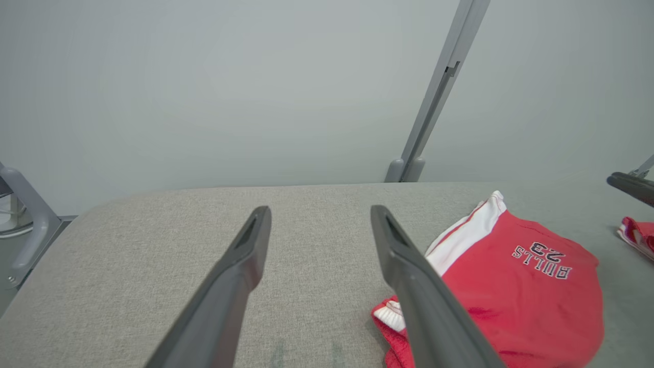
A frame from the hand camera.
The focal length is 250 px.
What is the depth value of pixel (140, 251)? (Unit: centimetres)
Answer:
28.8
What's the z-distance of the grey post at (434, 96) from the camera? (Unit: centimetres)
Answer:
60.6
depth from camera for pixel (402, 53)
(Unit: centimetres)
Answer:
51.5
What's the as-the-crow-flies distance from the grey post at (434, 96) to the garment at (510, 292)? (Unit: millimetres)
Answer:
486
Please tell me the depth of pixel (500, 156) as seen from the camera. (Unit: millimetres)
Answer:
776
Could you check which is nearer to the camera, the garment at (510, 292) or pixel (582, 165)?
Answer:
garment at (510, 292)
